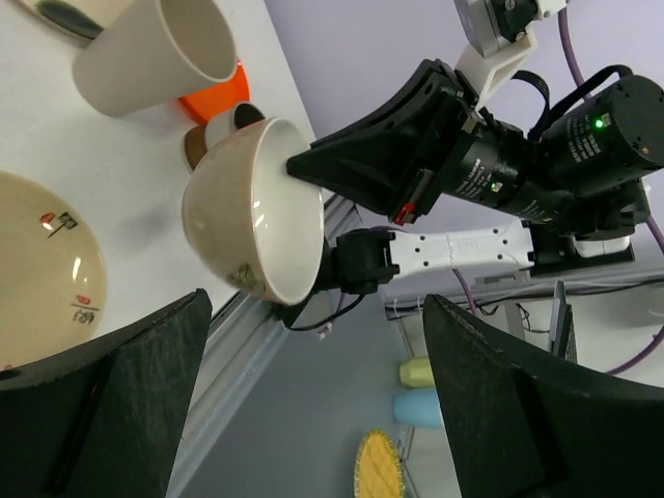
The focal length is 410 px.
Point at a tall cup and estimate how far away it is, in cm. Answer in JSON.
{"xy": [167, 49], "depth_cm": 30.4}
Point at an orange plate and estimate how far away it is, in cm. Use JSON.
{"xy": [209, 103], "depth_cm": 50.7}
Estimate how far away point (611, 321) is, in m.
0.886
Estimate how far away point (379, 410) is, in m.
0.800
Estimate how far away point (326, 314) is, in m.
0.678
